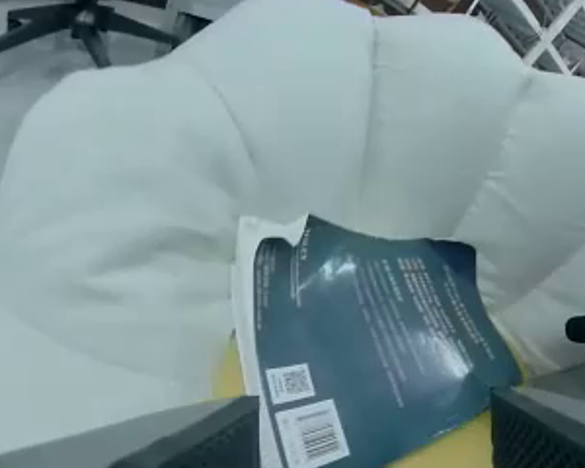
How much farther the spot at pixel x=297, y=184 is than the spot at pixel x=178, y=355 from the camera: three inches.
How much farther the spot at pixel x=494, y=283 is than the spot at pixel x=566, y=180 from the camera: three inches.
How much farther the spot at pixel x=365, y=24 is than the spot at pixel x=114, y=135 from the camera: four inches.
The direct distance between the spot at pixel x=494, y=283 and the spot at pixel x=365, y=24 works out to fourteen inches.
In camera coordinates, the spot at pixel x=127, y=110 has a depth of seven inches.
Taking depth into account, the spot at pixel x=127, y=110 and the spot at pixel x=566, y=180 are seventeen inches apart.
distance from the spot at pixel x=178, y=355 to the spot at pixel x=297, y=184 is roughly six inches
